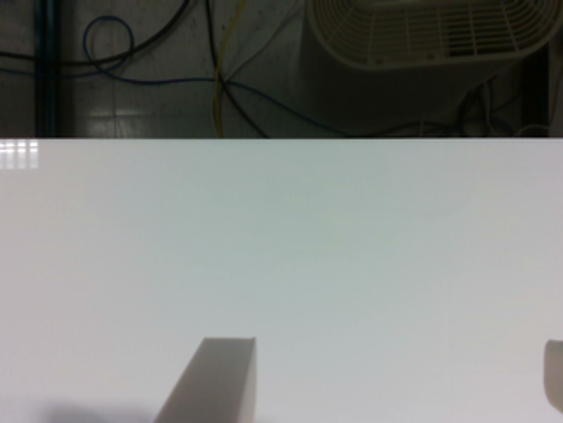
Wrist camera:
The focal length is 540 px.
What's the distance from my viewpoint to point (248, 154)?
13.1 inches
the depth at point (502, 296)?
13.1 inches
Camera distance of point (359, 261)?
13.1 inches
